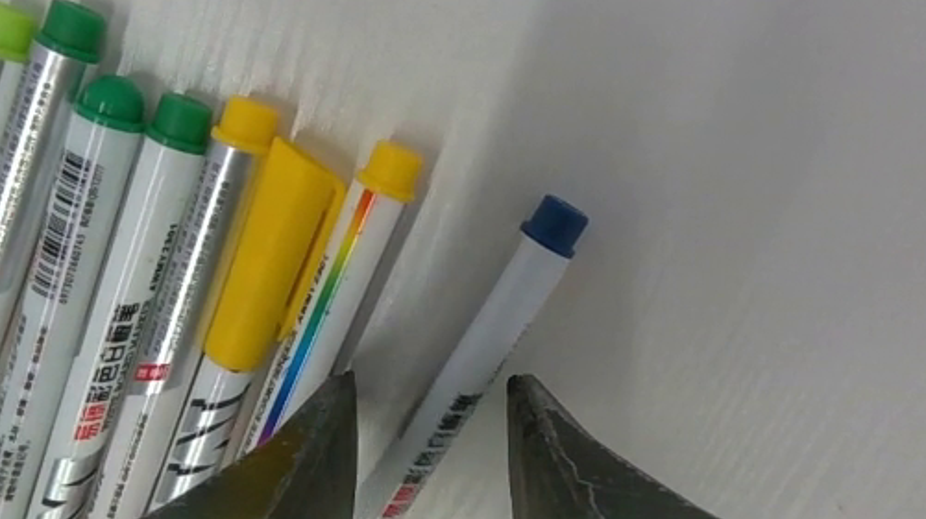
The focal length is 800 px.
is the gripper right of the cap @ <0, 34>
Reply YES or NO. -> YES
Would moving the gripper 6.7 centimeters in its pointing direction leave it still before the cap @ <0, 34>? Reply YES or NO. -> NO
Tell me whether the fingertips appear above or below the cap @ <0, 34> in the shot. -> below
